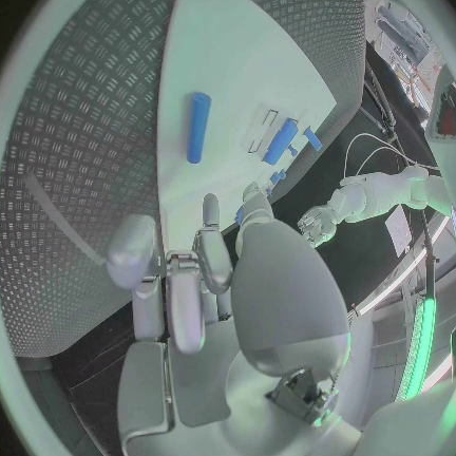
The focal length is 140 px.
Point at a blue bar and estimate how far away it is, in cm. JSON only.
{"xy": [201, 103], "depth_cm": 8.1}
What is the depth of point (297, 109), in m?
0.181
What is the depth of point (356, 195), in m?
0.311
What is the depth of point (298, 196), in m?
0.905
